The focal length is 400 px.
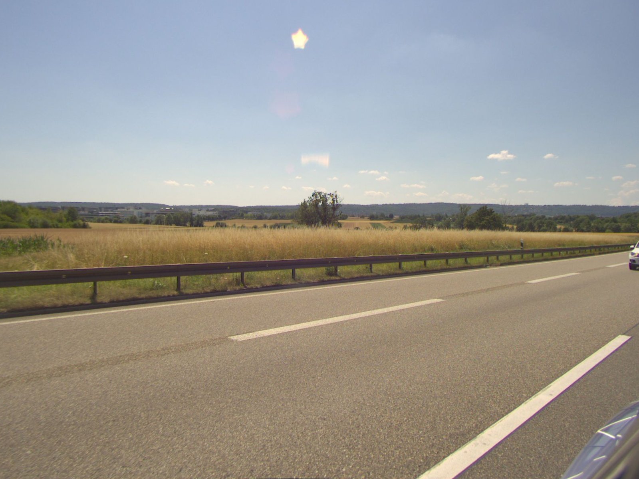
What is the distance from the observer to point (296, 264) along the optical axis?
487 inches

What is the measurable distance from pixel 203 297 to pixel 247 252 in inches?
220

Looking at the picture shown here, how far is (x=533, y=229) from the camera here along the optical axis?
3977 centimetres

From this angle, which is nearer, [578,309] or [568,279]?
[578,309]

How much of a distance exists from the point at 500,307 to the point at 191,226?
32.6ft

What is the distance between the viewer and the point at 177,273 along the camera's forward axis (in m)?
9.61

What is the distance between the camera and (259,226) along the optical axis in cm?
1952

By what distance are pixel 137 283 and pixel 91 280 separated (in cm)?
154

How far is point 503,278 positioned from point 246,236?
9836mm

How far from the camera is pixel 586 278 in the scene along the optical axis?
51.0ft

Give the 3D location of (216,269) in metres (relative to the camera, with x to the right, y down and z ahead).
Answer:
(-2.74, 0.77, 10.41)

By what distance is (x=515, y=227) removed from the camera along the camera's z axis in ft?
115

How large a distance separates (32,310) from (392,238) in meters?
17.2

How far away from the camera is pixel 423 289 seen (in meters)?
11.7

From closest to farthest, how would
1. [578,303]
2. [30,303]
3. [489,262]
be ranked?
1. [30,303]
2. [578,303]
3. [489,262]

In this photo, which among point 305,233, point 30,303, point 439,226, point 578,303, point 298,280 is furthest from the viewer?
point 439,226

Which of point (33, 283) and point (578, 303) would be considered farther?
point (578, 303)

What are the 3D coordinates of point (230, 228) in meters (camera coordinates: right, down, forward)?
(-3.85, -0.46, 16.85)

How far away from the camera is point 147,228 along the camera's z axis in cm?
1336

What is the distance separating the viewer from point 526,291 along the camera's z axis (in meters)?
11.7

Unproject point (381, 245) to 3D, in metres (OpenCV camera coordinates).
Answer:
(3.20, 0.30, 20.97)

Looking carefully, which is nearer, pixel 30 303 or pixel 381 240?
pixel 30 303

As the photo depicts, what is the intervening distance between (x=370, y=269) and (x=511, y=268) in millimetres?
8480
